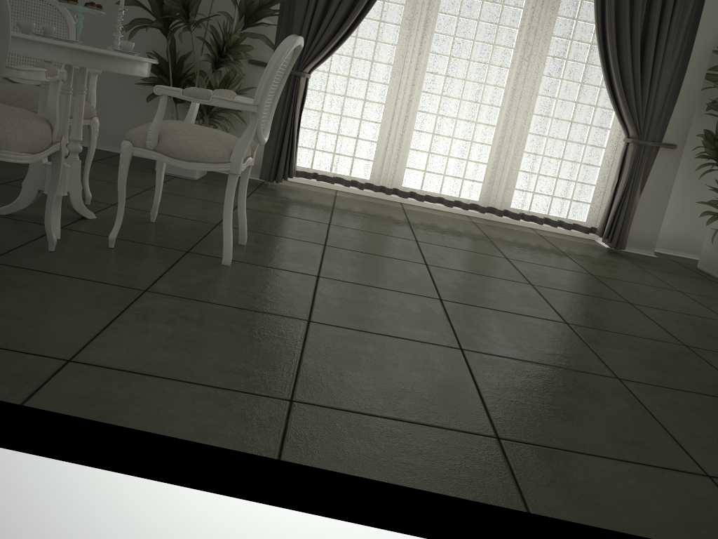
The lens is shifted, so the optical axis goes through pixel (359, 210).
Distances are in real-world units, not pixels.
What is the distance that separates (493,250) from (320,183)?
1.86 meters

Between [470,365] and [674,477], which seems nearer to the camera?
[674,477]

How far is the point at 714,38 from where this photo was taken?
507 centimetres

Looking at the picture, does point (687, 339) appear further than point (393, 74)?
No

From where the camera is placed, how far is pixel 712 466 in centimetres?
182

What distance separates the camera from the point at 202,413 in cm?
156

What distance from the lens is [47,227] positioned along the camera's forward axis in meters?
2.47

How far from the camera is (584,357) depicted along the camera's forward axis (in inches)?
99.1

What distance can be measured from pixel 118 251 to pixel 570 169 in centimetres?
378

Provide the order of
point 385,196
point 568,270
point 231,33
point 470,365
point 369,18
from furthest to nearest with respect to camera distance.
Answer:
point 385,196, point 369,18, point 231,33, point 568,270, point 470,365

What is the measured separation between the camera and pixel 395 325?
245cm

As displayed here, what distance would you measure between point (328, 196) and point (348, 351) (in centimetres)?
307

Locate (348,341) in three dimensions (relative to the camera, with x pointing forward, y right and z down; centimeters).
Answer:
(220, -4, 46)

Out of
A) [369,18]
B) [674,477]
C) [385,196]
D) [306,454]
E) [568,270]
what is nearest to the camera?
[306,454]

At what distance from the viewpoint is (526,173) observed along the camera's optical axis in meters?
5.16

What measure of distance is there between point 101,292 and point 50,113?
0.69 metres

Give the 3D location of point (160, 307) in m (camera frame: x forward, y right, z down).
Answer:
(2.17, -0.70, 0.34)

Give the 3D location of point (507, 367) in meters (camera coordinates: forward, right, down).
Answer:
(2.25, 0.54, 0.57)

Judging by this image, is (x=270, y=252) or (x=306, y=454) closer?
(x=306, y=454)

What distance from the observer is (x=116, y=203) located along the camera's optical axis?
137 inches

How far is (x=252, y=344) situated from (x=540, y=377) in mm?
1031

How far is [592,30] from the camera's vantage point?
498 cm

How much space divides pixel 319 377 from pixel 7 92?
2.23 m
